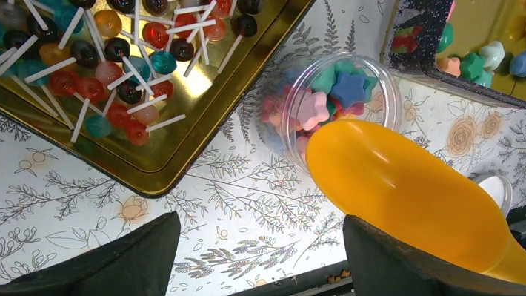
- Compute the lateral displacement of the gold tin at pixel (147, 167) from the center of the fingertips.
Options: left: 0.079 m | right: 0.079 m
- left: 0.079 m
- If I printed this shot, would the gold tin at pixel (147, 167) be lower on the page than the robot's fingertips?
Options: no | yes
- no
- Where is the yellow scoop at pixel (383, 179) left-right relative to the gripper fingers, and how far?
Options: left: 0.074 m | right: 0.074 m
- right: 0.074 m
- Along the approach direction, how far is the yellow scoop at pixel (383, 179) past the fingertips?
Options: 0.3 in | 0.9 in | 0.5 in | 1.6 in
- 1.6 in
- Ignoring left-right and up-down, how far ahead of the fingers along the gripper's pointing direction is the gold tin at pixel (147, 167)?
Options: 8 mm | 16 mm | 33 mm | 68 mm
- 68 mm
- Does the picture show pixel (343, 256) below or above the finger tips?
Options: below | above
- below
